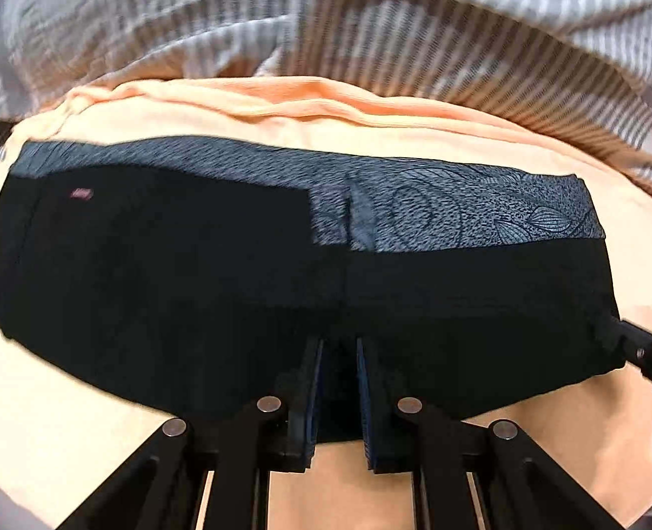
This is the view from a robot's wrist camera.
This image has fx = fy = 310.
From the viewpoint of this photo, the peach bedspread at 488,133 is 25.3 centimetres away.
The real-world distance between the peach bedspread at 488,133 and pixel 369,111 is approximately 12.0 centimetres.
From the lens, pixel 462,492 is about 4.7 centimetres away.
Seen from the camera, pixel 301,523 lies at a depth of 15.7 centimetres.
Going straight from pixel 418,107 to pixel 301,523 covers 35.4 centimetres.
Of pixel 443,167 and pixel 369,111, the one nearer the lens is pixel 443,167.
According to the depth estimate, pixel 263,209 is 20.7 centimetres from the camera.
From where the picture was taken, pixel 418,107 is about 25.2 centimetres away.
